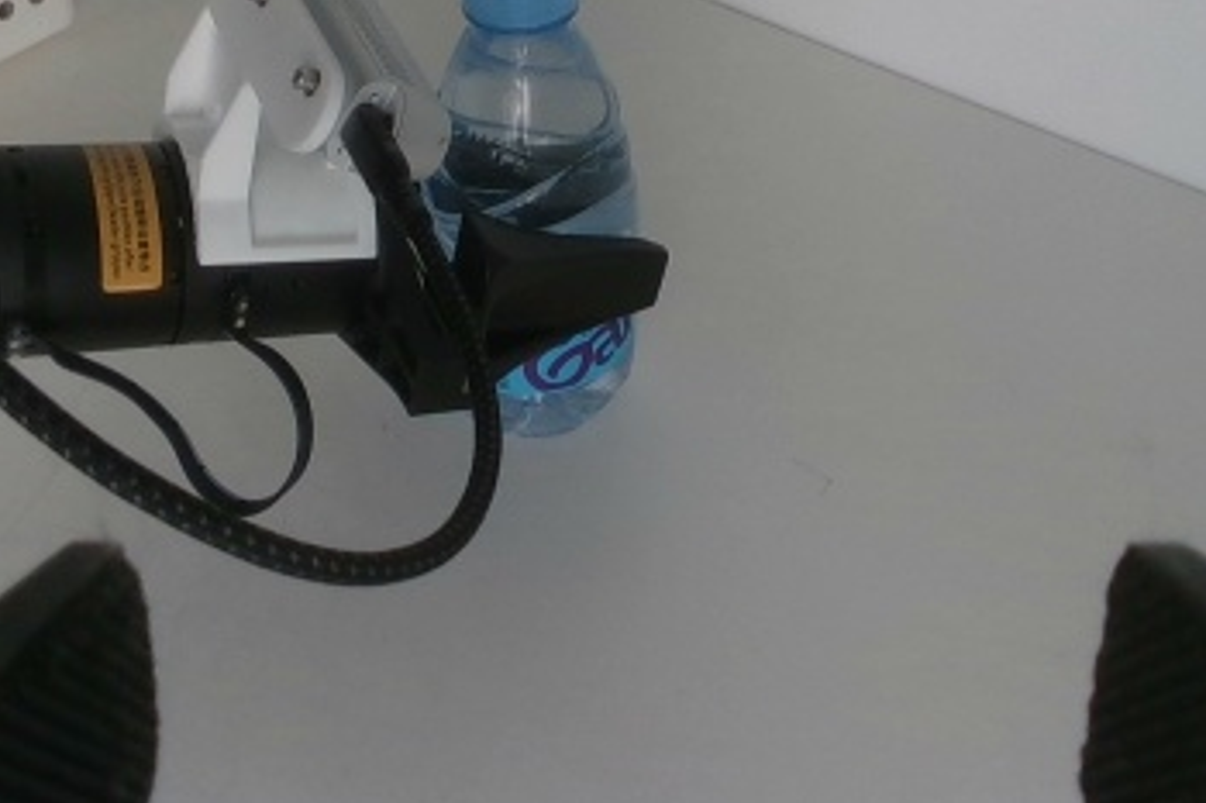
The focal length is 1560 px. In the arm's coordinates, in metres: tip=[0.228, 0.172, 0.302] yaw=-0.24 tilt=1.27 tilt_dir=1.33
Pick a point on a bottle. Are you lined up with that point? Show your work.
Bottle: pixel (532, 129)
Going straight down, the gripper lands: below the image
Offset right in the image: about -0.012 m
Offset up in the image: about 0.283 m
Image right, in the arm's axes = (cos(yaw), sin(yaw)) = (cos(-0.24), sin(-0.24)) = (0.971, -0.238)
Image up, in the arm's axes = (-sin(yaw), cos(yaw)) = (0.238, 0.971)
Move = offset right * image right + offset up * image up = -0.012 * (0.971, -0.238) + 0.283 * (0.238, 0.971) = (0.056, 0.278) m
Target = tip + move = (0.228, 0.172) + (0.056, 0.278) = (0.284, 0.450) m
Distance to move = sqrt(0.056^2 + 0.278^2) = 0.284 m
Lined up (within 0.02 m)? 0.284 >= 0.02, so no
